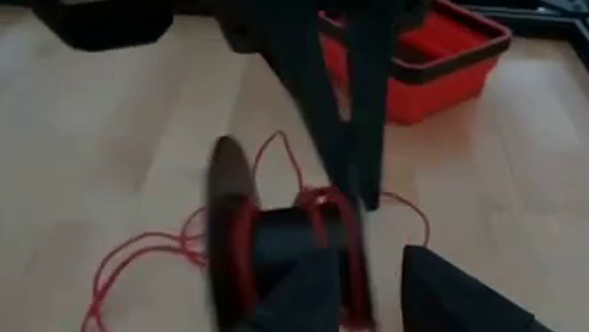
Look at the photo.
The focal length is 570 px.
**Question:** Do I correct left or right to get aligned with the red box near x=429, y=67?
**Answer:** Right

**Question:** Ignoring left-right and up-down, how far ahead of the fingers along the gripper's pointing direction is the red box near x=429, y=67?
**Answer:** Approximately 290 mm

